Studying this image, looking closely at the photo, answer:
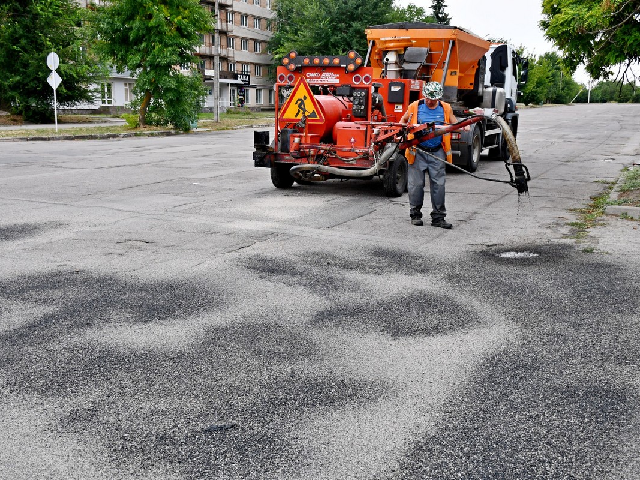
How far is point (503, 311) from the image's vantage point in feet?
17.7

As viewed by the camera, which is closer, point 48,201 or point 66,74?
point 48,201

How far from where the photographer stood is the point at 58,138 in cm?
2494

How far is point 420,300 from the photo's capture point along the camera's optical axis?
5.67 m

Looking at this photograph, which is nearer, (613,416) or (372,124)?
(613,416)

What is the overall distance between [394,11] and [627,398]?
48498 millimetres

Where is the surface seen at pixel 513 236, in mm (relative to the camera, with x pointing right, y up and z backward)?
(2453, 42, -8299)

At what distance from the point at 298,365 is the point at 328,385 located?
36cm

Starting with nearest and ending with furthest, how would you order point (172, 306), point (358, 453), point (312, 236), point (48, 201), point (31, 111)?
point (358, 453) < point (172, 306) < point (312, 236) < point (48, 201) < point (31, 111)

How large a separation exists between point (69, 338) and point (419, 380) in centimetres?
247

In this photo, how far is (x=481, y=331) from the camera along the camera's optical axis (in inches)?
194

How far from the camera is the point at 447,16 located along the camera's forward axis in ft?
219

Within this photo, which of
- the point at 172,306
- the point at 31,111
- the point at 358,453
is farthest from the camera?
the point at 31,111

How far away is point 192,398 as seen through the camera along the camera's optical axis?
3802 millimetres

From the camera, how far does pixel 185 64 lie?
31.1m

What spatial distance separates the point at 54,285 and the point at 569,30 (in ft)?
29.5

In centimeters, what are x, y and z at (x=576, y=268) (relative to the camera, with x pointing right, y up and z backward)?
(263, -29, -673)

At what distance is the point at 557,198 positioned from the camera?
37.8ft

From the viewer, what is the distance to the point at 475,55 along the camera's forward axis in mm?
15805

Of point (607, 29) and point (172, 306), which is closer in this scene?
point (172, 306)

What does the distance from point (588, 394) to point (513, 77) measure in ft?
55.5

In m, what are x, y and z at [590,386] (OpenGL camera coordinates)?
(1.66, -0.90, -4.02)

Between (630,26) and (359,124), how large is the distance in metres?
4.58
